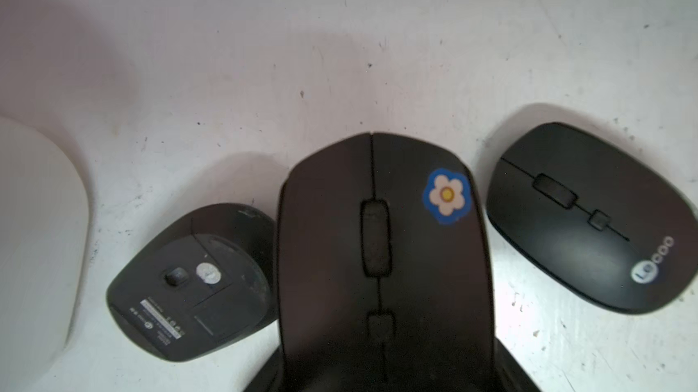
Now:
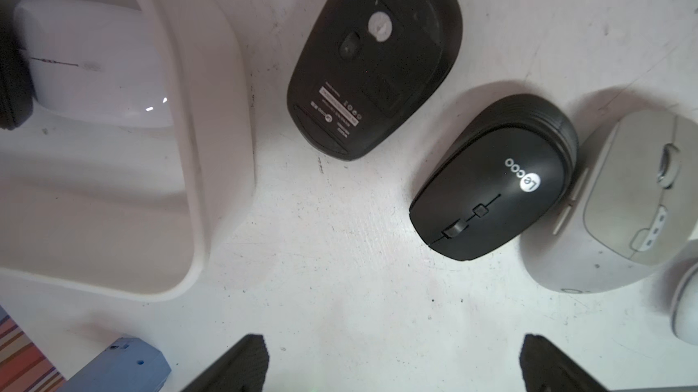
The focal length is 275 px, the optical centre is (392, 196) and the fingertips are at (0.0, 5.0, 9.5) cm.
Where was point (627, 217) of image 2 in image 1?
out of view
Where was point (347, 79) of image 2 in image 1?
[171, 301]
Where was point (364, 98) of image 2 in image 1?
[189, 319]
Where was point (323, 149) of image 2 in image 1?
[141, 347]
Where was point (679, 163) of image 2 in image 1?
out of view
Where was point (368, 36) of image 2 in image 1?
[195, 276]
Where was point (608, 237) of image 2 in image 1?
out of view
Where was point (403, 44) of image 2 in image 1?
[231, 292]
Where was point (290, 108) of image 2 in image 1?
[108, 305]
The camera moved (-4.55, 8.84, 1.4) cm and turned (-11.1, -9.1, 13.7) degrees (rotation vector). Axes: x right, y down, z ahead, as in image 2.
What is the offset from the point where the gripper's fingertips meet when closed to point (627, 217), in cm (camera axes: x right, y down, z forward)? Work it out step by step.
In image 1: out of view, so can't triangulate
Depth ≈ 12.8 cm
Right of the camera = (x - centre x) * depth / focal length = (627 - 392) * 12.8 / 275 = 10.9 cm
Down from the camera = (y - centre y) * depth / focal length = (217 - 196) * 12.8 / 275 = 1.0 cm
From the fingertips = (right, down, depth) - fingertips = (10.9, 1.0, 12.8) - (0.0, 5.0, 9.5) = (10.9, -4.0, 3.3) cm
Between the fingers? no
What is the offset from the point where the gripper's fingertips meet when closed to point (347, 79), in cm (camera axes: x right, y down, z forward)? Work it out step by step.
In image 1: (171, 301)
Lens distortion: small
Corrected for the turn = (171, 301) rotated by (11.1, 9.1, -13.7) degrees = (265, 273)
Shift in y = 273 - 79 = 194 px
Pixels from centre = 273 - 196 = 77 px
Depth = (focal length * move down - pixels from centre * move ahead) / shift = (275 * 8.84 - 77 * 1.4) / 194 = (2431 - 107.8) / 194 = 2323.2 / 194 = 12.0 cm
Right of the camera ≈ -2.0 cm
Down from the camera ≈ -4.8 cm
From the fingertips = (right, down, depth) - fingertips = (-2.0, -4.8, 12.0) - (0.0, 5.0, 9.5) = (-2.0, -9.8, 2.5) cm
Between the fingers? no
